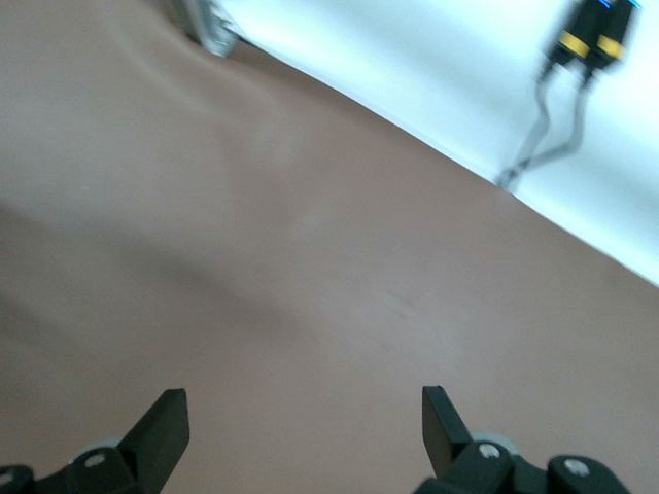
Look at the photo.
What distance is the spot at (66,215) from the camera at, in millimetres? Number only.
523
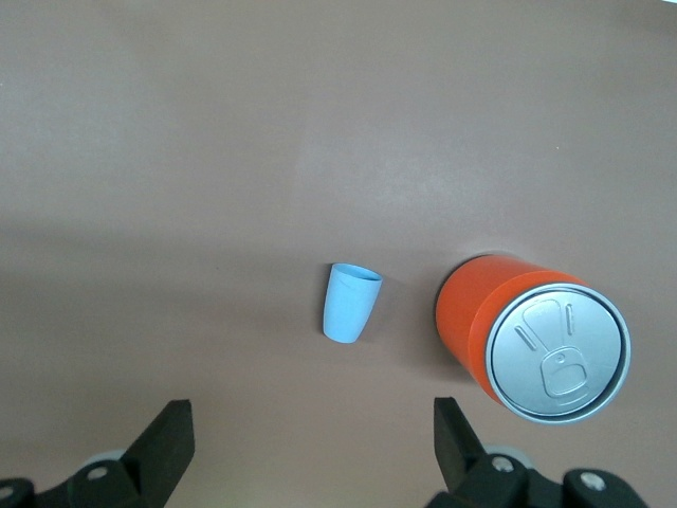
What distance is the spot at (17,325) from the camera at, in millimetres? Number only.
666
